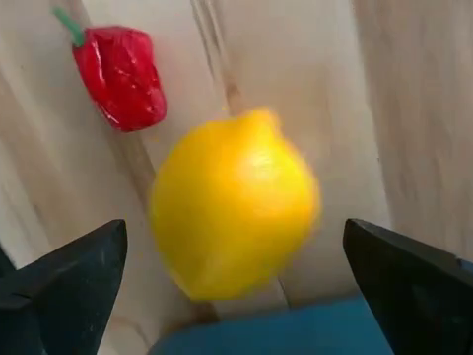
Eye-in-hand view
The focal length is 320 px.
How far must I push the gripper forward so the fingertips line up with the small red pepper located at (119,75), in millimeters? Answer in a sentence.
Depth-wise, along the approach, the small red pepper located at (119,75) lies in front of the fingers by 13 millimeters.
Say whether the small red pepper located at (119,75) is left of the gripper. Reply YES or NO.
YES
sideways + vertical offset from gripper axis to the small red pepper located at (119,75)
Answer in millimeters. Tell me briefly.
Move 41 millimeters left and 51 millimeters up.
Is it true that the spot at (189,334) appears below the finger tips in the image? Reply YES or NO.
YES.
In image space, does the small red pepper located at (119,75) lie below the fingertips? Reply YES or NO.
NO.
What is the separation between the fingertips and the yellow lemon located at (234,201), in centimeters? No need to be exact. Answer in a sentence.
The yellow lemon located at (234,201) lies roughly 2 centimeters from the fingertips.
